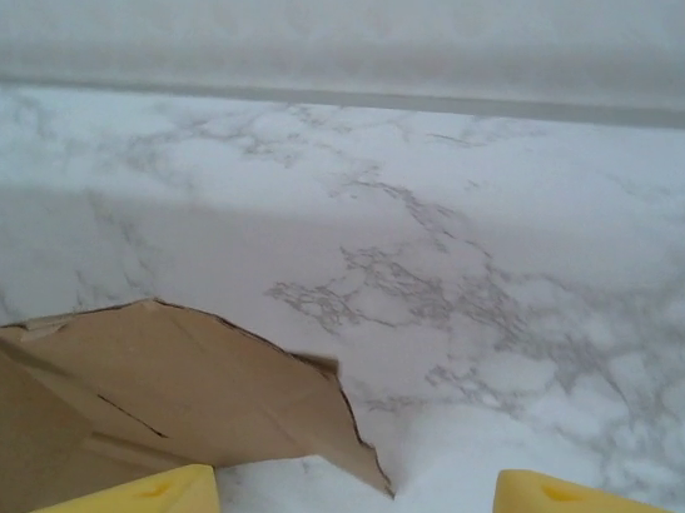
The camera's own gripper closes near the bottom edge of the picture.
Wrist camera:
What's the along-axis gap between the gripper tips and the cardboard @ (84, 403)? ~7.0 cm
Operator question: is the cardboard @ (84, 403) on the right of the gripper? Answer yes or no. no
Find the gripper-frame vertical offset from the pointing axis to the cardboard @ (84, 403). down 3.2 cm
